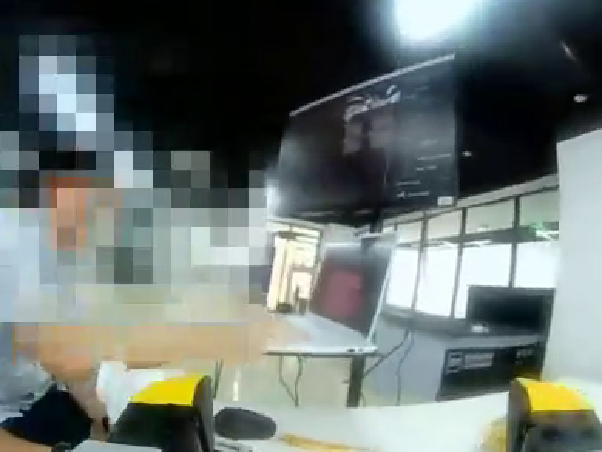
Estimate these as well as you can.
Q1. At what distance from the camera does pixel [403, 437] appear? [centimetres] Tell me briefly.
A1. In this image, the depth of pixel [403, 437] is roughly 45.2cm.

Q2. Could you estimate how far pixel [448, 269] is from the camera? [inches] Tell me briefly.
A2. Pixel [448, 269] has a depth from the camera of 168.9in.

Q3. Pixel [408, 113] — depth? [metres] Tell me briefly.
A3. The camera is separated from pixel [408, 113] by 0.649m.

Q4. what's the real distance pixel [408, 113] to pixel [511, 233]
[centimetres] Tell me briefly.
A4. The segment joining pixel [408, 113] and pixel [511, 233] has a length of 355.1cm.

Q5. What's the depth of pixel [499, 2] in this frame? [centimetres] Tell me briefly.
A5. From the lens, pixel [499, 2] is about 143.3cm away.

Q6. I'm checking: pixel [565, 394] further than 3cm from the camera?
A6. Yes

